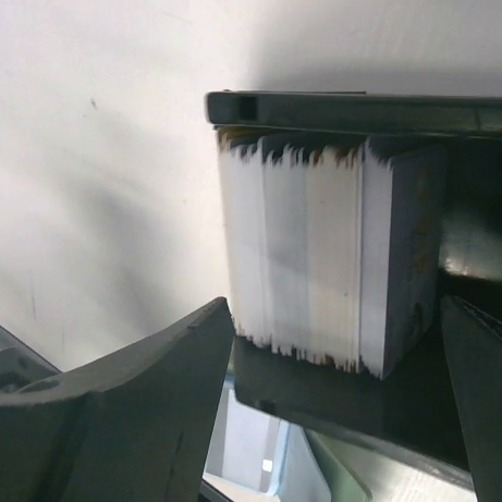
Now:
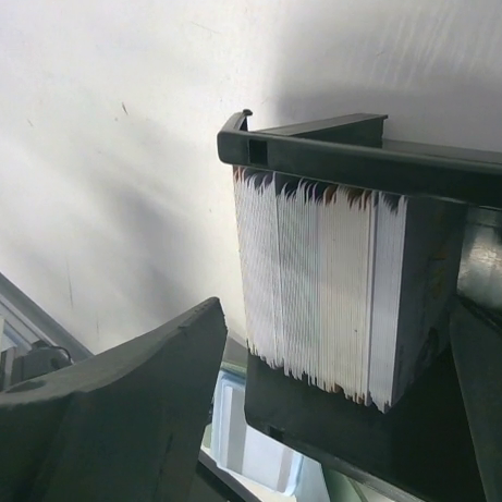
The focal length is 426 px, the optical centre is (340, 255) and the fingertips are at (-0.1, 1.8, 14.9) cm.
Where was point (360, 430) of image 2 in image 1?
[354, 397]
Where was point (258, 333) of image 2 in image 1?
[245, 312]
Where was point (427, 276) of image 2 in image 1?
[411, 248]
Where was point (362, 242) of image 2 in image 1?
[350, 201]
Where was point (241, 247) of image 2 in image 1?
[227, 221]
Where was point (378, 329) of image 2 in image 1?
[368, 291]
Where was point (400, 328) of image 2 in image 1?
[389, 291]
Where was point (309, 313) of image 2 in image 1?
[297, 282]
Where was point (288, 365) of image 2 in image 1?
[276, 341]
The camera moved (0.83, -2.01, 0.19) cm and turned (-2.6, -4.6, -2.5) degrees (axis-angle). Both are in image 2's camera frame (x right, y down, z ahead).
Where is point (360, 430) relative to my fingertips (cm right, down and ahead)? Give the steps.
Match in image 1: (354, 397)
Lens distortion: small
Without the rotation = (354, 397) rotated by (2.6, 4.6, 2.5) degrees = (382, 378)
Disparity in y = 378 − 430 = -52 px
Pixels from centre = 378 − 255 = 123 px
Depth = (focal length × move down − pixels from centre × move ahead) ÷ disparity = (426 × (-2.01) − 123 × 0.19) ÷ (-52) = (-856.26 − 23.37) ÷ (-52) = -879.63 ÷ (-52) = 16.9 cm
Right of the camera = (x − centre x) × depth ÷ focal length = (360 − 340) × 16.9 ÷ 426 = 0.8 cm
Down from the camera = (y − centre y) × depth ÷ focal length = (430 − 255) × 16.9 ÷ 426 = 6.9 cm
From the fingertips = (right, down, depth) − fingertips = (0.8, 6.9, 16.9) − (-0.1, 1.8, 14.9) = (0.9, 5.1, 2.0) cm
Between the fingers? no
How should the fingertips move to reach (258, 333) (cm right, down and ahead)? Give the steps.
Match in image 1: (245, 312)
Lens distortion: small
Without the rotation = (245, 312) rotated by (2.6, 4.6, 2.5) degrees = (279, 288)
Disparity in y = 288 − 333 = -45 px
Pixels from centre = 288 − 255 = 33 px
Depth = (focal length × move down − pixels from centre × move ahead) ÷ disparity = (426 × (-2.01) − 33 × 0.19) ÷ (-45) = (-856.26 − 6.27) ÷ (-45) = -862.53 ÷ (-45) = 19.2 cm
Right of the camera = (x − centre x) × depth ÷ focal length = (258 − 340) × 19.2 ÷ 426 = -3.7 cm
Down from the camera = (y − centre y) × depth ÷ focal length = (333 − 255) × 19.2 ÷ 426 = 3.5 cm
From the fingertips = (right, down, depth) − fingertips = (-3.7, 3.5, 19.2) − (-0.1, 1.8, 14.9) = (-3.6, 1.7, 4.3) cm
Between the fingers? no
